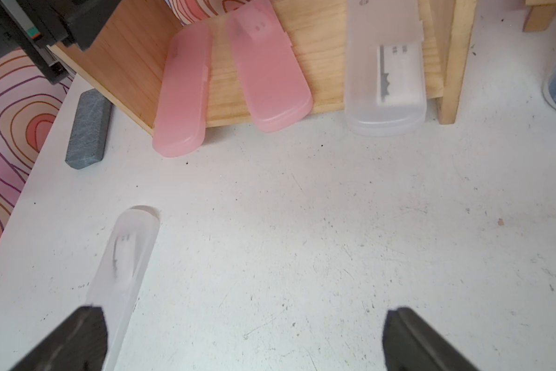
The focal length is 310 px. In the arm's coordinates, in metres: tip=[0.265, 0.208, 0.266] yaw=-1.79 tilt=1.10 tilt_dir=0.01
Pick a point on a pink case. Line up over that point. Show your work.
Pink case: at (272, 79)
Spot straight below the gripper: (360, 358)
Gap right in the picture: about -0.045 m
Gap up in the picture: about 0.269 m
Picture right, in the arm's axes = (cos(yaw), sin(yaw)) = (cos(-1.79), sin(-1.79)) = (-0.217, -0.976)
Picture up, in the arm's axes = (-sin(yaw), cos(yaw)) = (0.976, -0.217)
Move = gap right * picture right + gap up * picture up = -0.045 * (-0.217, -0.976) + 0.269 * (0.976, -0.217) = (0.272, -0.014) m
New position = tip + move = (0.265, 0.208) + (0.272, -0.014) = (0.537, 0.194) m
Length of the move = sqrt(0.272^2 + (-0.014)^2) = 0.272 m
Lined up already (within 0.02 m)? 0.272 >= 0.02, so no
